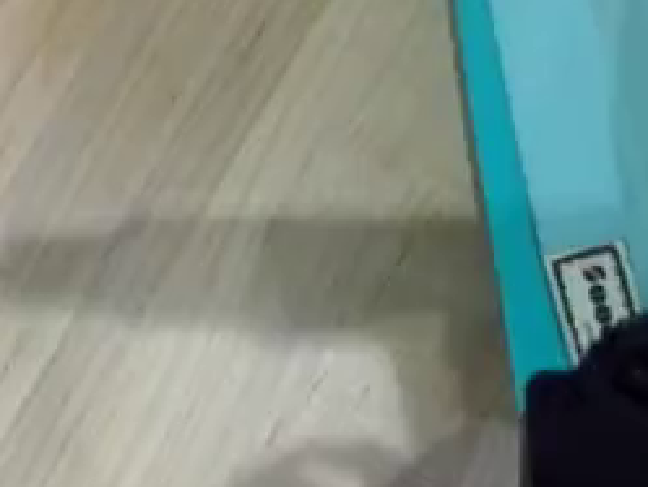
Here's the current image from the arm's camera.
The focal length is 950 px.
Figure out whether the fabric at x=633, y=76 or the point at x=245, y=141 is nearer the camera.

The fabric at x=633, y=76.

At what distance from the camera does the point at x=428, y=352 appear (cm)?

Approx. 25.4 cm.

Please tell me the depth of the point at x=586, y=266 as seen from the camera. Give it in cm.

Approx. 19.6 cm.

